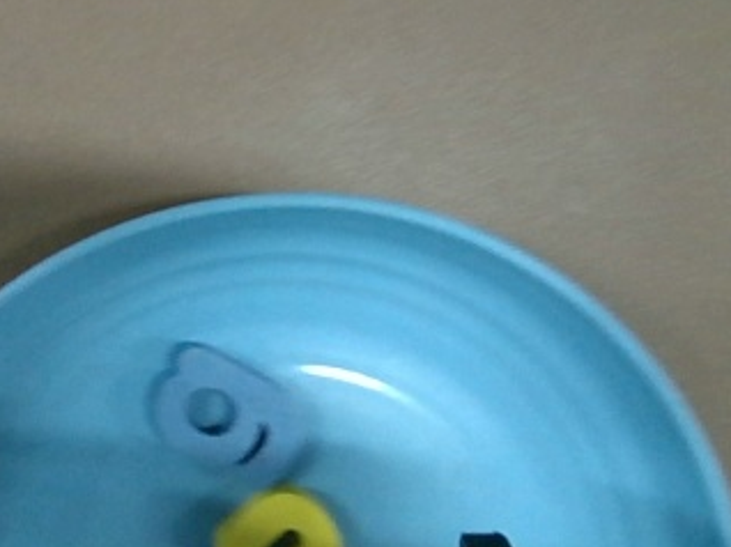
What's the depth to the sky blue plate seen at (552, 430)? 20 cm
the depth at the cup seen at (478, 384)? can't see any cup
